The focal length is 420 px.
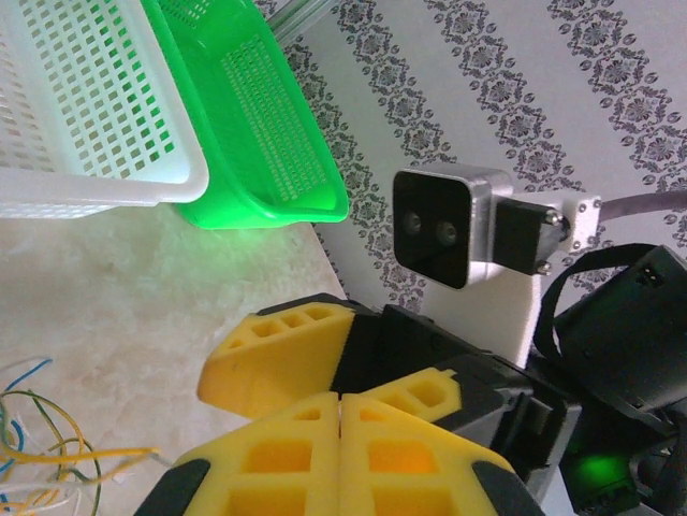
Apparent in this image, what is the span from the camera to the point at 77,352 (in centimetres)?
28.4

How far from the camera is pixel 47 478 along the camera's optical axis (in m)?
0.239

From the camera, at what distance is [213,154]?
35.7cm

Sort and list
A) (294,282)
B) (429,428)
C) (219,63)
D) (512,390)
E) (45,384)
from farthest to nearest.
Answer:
(219,63)
(294,282)
(45,384)
(512,390)
(429,428)

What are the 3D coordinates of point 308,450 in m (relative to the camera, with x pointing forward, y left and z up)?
(0.071, 0.005, -0.032)

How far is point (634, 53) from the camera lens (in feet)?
1.813

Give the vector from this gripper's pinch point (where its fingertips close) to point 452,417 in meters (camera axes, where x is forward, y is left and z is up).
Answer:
(0.018, -0.030, -0.007)

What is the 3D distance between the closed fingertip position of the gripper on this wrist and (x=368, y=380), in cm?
9.3

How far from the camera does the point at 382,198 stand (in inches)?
28.06

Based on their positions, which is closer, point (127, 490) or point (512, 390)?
point (512, 390)

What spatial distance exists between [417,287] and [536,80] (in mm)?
356

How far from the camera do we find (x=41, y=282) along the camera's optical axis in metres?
0.284

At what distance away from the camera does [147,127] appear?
0.321 metres

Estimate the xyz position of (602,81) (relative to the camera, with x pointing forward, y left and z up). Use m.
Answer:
(0.570, -0.364, 0.246)

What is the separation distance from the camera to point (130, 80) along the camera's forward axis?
0.325 meters

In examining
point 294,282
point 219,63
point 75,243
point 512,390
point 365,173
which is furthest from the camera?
point 365,173

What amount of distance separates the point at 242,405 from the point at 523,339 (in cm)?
10.4

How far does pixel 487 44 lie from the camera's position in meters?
0.621

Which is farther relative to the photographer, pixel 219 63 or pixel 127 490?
pixel 219 63

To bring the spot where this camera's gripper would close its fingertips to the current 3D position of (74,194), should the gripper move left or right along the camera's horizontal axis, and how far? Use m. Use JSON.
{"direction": "left", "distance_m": 0.134}

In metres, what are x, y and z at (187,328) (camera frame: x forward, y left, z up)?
(0.373, 0.132, -0.059)

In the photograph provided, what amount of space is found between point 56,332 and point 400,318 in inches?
9.36

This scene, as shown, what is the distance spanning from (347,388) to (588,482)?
136 millimetres

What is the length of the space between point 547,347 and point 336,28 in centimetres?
67.9

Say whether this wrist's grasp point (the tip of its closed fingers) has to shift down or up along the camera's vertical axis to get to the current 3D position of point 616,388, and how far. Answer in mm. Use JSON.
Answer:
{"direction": "down", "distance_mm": 19}

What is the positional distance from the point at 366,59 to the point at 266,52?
0.584 feet

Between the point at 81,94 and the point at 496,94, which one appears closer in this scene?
the point at 81,94
